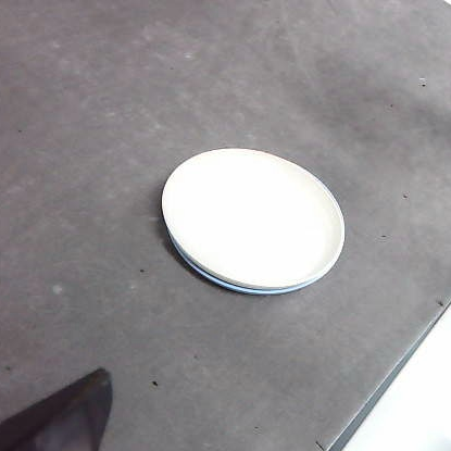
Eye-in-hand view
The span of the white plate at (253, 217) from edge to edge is 0.201 meters.
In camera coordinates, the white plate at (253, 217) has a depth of 0.566 meters.
